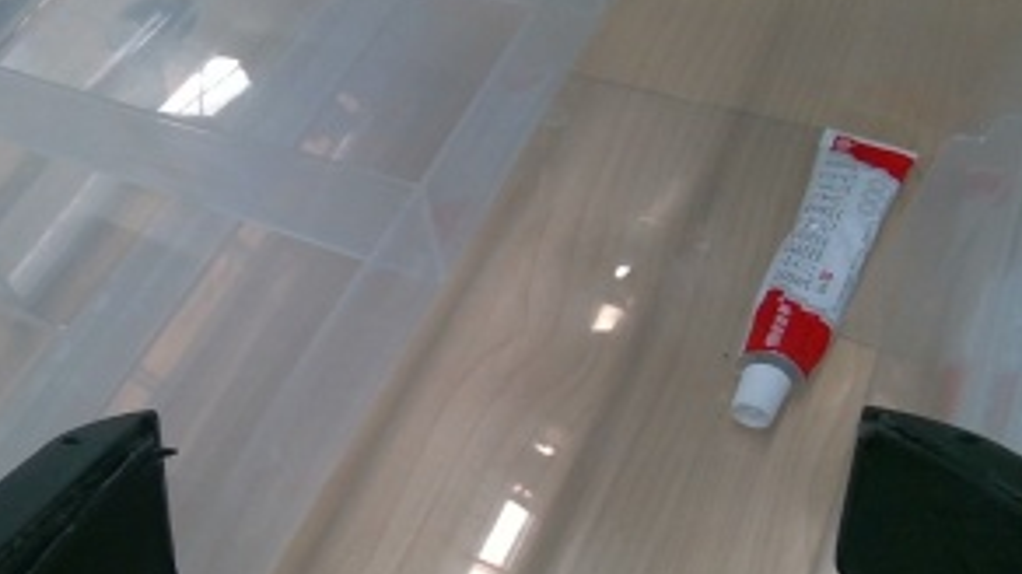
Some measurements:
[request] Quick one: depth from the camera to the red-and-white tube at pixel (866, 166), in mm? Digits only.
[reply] 280
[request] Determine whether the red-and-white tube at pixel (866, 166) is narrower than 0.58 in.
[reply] no
